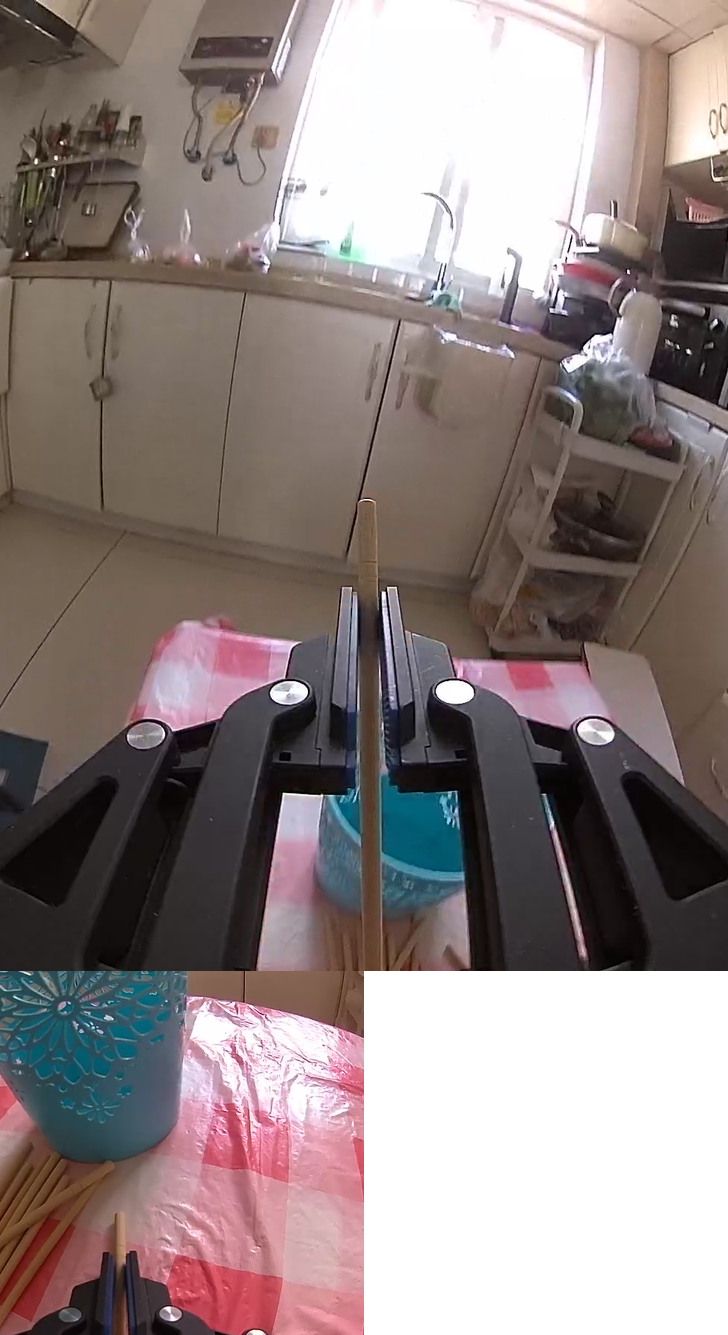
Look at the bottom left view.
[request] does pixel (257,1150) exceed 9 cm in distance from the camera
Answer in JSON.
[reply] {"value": true}
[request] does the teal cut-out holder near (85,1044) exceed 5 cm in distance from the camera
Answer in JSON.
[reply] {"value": true}
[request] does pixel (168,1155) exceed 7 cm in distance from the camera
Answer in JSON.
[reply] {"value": true}
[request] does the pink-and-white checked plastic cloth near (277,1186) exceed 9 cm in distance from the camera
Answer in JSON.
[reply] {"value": true}
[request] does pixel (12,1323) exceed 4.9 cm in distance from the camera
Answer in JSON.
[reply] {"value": true}
